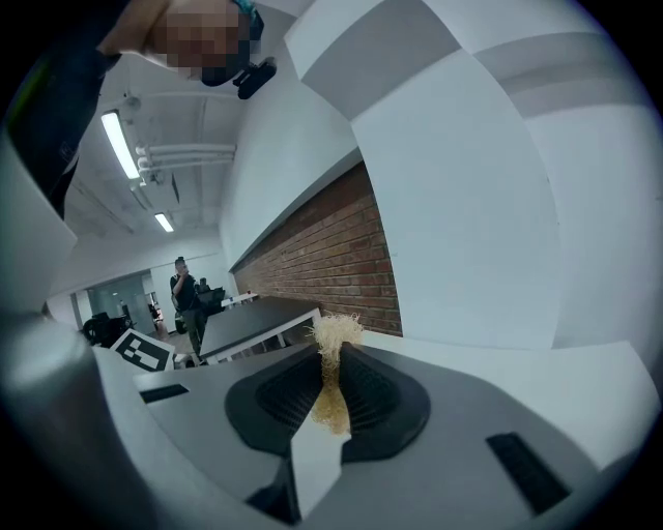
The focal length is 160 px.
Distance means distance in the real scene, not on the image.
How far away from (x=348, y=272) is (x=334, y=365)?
733mm

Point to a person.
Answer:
(186,294)

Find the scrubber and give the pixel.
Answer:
[337,334]

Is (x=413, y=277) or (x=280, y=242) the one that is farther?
(x=280, y=242)

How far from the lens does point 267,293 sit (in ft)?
6.332

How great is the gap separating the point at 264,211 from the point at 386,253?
975 mm

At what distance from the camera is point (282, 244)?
1319 millimetres

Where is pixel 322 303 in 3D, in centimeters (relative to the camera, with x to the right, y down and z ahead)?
(-7.6, 26.3, 106.7)

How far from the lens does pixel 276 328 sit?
0.855 m

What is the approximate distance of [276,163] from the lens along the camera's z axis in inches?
33.88

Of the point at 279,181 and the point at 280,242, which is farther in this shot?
the point at 280,242

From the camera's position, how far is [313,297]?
1137mm

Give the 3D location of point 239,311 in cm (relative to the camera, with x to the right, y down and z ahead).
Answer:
(-91.8, 44.2, 137.1)

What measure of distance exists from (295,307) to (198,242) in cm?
445.9

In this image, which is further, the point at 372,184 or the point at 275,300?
the point at 275,300

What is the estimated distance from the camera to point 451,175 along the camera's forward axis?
0.260 meters

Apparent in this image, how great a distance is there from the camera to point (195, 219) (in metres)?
3.335

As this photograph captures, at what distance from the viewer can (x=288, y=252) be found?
1264 mm

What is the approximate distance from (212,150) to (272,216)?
160.7cm
